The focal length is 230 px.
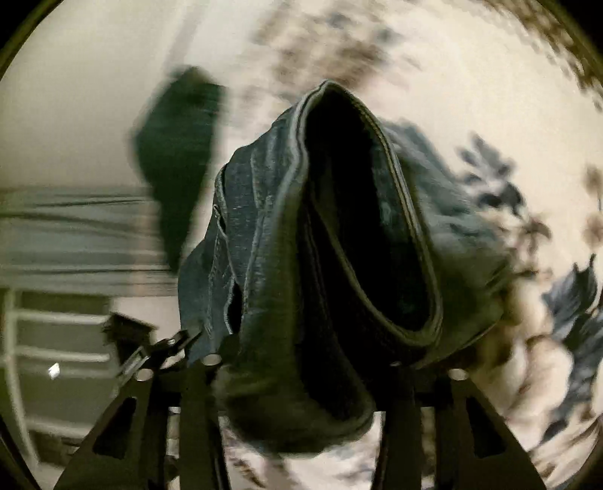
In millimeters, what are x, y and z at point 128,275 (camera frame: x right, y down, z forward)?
(-1168, 139, 1262)

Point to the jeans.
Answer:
(332, 245)

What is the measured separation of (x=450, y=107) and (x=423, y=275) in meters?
0.148

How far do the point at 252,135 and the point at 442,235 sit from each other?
0.362 metres

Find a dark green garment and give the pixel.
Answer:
(181,158)

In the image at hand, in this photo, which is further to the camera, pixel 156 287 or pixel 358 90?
pixel 156 287

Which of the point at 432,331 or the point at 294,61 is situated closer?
the point at 432,331

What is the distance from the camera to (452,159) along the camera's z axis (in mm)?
138

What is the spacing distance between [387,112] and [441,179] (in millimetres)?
91

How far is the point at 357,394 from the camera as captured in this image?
68 mm

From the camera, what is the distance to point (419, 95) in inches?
5.79

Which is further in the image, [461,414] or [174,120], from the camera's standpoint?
[174,120]

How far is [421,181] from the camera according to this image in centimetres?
13.7

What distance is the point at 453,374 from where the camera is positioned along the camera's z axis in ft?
0.214

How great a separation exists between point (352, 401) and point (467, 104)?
0.210 meters

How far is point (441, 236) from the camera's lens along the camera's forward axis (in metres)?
0.123

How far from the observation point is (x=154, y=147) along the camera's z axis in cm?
68.2

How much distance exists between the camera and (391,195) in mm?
104

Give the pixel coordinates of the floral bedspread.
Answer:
(509, 151)

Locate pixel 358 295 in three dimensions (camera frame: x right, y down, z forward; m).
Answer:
(0.021, 0.014, 0.078)
